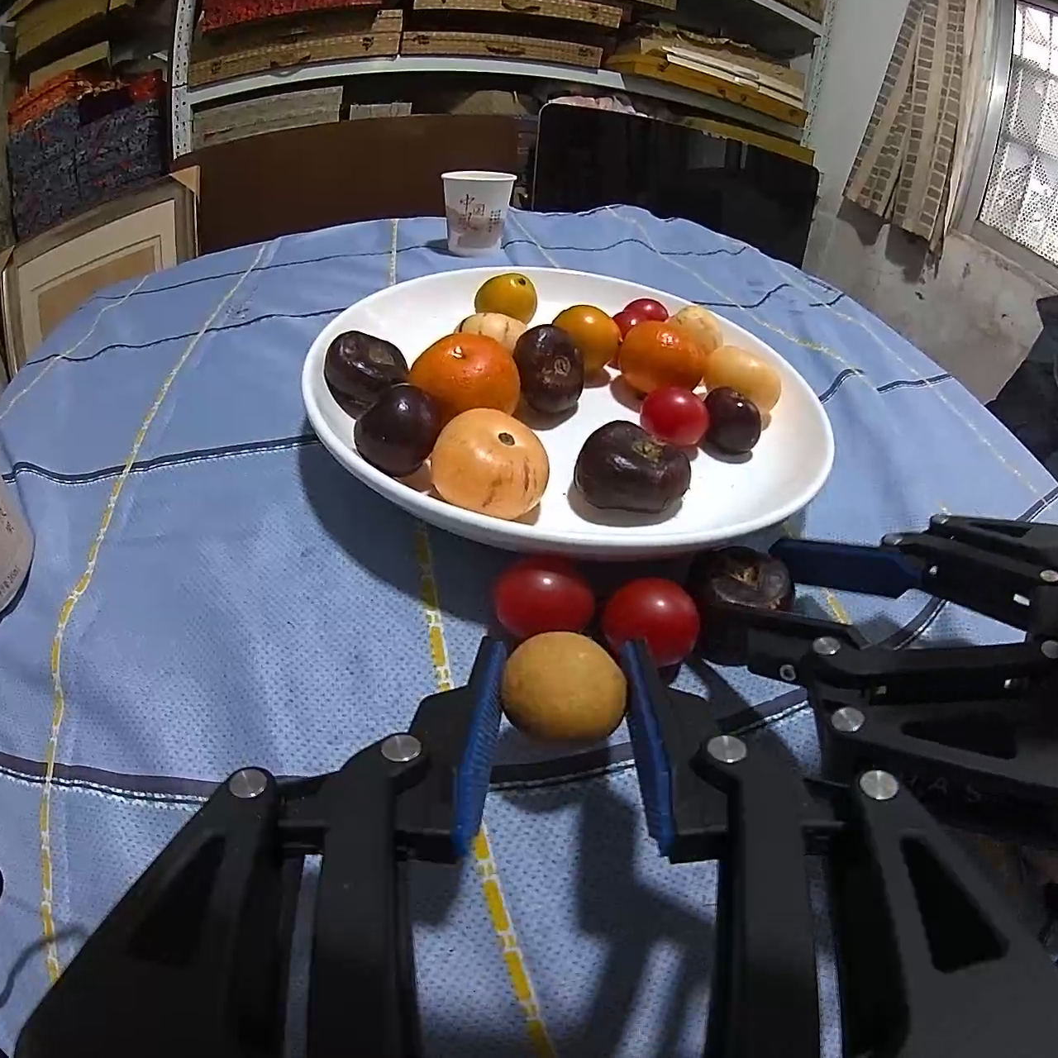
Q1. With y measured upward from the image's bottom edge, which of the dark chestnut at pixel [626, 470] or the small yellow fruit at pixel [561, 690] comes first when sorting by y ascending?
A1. the small yellow fruit

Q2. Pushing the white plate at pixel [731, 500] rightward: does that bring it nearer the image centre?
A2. no

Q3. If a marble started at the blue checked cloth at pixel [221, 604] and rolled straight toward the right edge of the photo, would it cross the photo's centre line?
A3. yes

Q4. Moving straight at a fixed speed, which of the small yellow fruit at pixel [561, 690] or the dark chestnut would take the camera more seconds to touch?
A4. the dark chestnut

